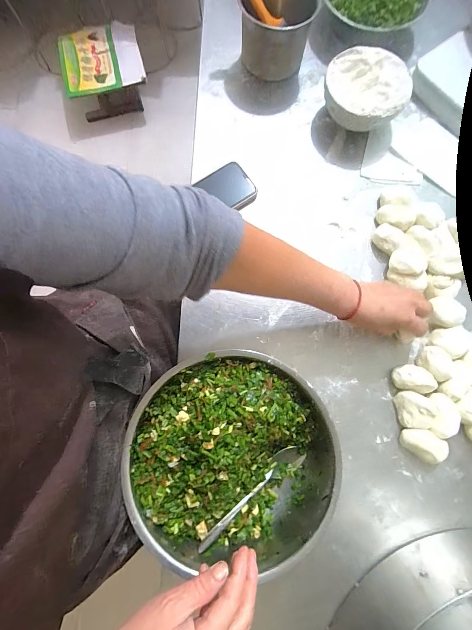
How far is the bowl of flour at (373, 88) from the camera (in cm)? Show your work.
Edge pixels: (324, 88), (412, 88)
Real size ≈ 15.2 cm
Apparent size = 412 − 324 = 88 px
Focal length ≈ 280 px
Depth = focal length × real size / apparent size = 280 × 15.2 / 88 = 48.4 cm
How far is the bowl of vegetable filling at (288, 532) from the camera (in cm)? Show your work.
Edge pixels: (260, 353), (260, 583)
Real size ≈ 29.2 cm
Apparent size = 583 − 353 = 230 px
Depth = focal length × real size / apparent size = 280 × 29.2 / 230 = 35.5 cm
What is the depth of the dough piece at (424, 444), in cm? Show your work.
Edge pixels: (401, 430), (446, 458)
Real size ≈ 7.6 cm
Apparent size = √((446 − 401)² + (458 − 430)²) = 53 px
Depth = focal length × real size / apparent size = 280 × 7.6 / 53 = 40.2 cm
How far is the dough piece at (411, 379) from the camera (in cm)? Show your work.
Edge pixels: (390, 375), (438, 384)
Real size ≈ 7.1 cm
Apparent size = √((438 − 390)² + (384 − 375)²) = 49 px
Depth = focal length × real size / apparent size = 280 × 7.1 / 49 = 40.6 cm
